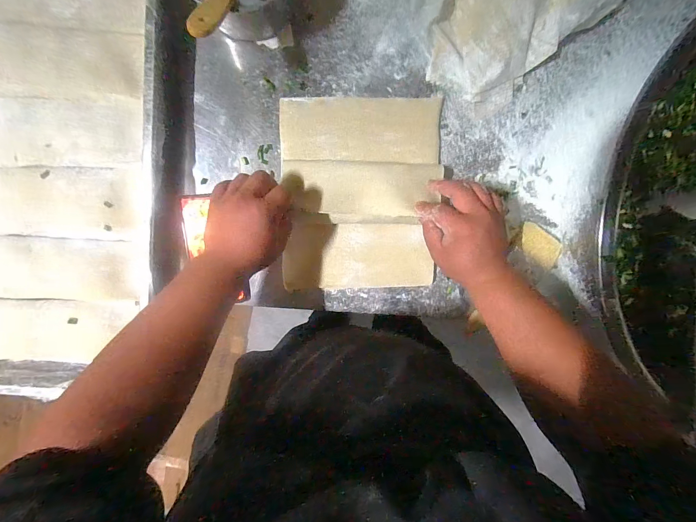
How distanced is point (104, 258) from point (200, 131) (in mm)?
220

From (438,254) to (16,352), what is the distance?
61.8 centimetres

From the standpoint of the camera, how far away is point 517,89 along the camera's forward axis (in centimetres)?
46.6

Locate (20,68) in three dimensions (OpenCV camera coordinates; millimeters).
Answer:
(-414, -244, 403)

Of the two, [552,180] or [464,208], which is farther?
[552,180]

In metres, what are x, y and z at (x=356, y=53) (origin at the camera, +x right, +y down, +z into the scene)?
(0.012, -0.294, 0.450)

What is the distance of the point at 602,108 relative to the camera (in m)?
0.479

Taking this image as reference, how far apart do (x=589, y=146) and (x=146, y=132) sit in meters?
0.623

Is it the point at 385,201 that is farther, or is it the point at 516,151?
the point at 516,151

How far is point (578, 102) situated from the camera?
479 millimetres

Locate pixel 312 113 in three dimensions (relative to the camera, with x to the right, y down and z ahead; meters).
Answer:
(-0.051, -0.207, 0.448)

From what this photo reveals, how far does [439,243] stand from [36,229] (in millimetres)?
541

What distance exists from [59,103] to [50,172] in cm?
9.1

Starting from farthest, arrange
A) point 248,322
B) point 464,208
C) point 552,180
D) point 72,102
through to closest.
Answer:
point 248,322 → point 552,180 → point 72,102 → point 464,208

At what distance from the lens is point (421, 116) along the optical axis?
1.505ft

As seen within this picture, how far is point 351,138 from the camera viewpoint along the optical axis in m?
0.455

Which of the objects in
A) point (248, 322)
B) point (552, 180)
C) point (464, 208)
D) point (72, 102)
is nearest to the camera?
point (464, 208)

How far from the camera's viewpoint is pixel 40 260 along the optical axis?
42.9 cm

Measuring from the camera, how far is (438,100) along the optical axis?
0.456 meters

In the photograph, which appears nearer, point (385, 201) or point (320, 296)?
point (385, 201)

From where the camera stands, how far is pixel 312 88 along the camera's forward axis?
0.453m

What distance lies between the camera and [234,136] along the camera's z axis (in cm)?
45.2

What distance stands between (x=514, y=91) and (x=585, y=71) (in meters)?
0.114
